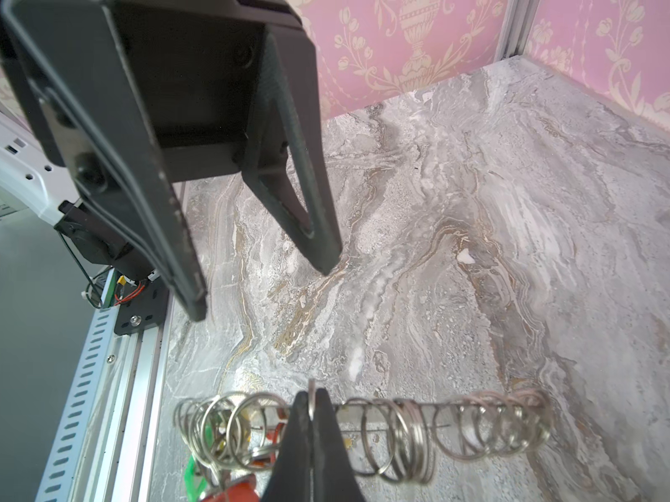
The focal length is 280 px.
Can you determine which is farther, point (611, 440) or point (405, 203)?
point (405, 203)

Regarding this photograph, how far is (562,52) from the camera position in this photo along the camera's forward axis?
55.6cm

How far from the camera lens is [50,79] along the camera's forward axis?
60 mm

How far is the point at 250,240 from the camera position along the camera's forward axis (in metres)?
0.429

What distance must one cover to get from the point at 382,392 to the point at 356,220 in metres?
0.216

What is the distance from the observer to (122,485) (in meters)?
0.273

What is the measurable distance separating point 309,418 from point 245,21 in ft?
0.399

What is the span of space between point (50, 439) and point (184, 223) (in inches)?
16.92

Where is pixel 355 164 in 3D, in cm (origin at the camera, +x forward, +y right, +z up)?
(48.8, 3.4, 14.0)

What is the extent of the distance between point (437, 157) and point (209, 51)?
0.431 meters

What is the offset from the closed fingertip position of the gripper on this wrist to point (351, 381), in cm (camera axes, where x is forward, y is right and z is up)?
(20.3, 2.5, -7.8)

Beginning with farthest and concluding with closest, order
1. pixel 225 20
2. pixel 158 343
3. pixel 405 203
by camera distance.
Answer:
pixel 405 203, pixel 158 343, pixel 225 20

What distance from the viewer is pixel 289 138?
0.327ft

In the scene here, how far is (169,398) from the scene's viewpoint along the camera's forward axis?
31.3cm

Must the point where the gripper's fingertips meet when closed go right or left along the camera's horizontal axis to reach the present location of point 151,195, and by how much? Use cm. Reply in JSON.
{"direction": "left", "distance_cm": 3.6}

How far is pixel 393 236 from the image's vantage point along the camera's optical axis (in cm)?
39.2

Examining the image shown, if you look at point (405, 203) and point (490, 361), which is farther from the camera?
point (405, 203)

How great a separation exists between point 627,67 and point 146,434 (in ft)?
2.665

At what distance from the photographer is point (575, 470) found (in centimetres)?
24.2

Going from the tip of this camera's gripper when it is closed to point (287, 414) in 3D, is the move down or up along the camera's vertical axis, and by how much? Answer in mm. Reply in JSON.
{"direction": "down", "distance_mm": 32}

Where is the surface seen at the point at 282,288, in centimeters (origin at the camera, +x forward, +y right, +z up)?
(37.2, -7.0, -4.7)

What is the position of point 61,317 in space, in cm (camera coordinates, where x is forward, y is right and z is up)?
(40.0, -42.0, -9.5)

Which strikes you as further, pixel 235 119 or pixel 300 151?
pixel 235 119

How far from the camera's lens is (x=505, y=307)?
31.9cm

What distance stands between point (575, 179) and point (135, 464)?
2.015 feet

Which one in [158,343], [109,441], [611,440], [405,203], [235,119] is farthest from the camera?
[405,203]

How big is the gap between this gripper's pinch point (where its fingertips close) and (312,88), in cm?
10.5
